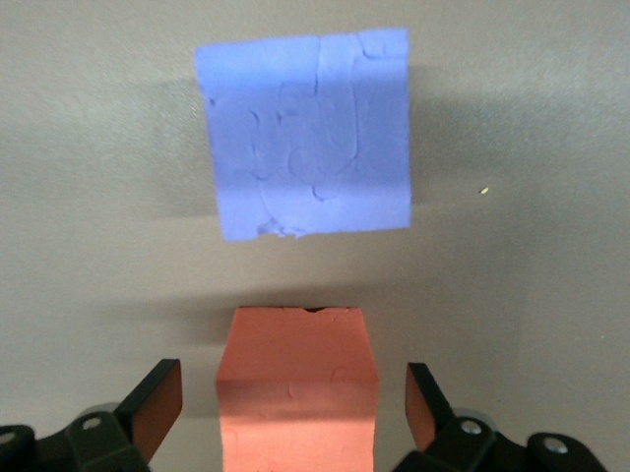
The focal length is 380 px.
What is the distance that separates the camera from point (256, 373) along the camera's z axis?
0.473 feet

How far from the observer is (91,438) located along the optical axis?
0.097 m

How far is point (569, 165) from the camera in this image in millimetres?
178

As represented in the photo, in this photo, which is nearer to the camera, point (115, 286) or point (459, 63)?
point (459, 63)

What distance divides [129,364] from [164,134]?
0.123 m

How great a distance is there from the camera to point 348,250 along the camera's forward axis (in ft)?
0.616

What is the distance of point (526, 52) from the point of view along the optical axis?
164mm

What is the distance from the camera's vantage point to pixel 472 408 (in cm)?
21.7

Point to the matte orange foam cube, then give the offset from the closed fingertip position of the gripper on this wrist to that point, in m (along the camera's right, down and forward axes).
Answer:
(296,384), offset (0.002, -0.009, -0.023)

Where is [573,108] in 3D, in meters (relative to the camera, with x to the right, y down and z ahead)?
(0.115, -0.060, 0.171)

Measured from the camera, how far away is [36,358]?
20.0 cm

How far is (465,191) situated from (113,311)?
0.605 ft

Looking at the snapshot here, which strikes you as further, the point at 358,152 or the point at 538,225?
the point at 538,225

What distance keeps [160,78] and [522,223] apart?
0.180 metres

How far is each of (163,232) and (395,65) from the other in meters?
0.129

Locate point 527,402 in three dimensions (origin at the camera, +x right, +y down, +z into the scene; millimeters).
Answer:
(120, 93, 217)

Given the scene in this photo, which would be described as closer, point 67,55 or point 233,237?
point 233,237

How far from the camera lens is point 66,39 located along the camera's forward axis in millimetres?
157
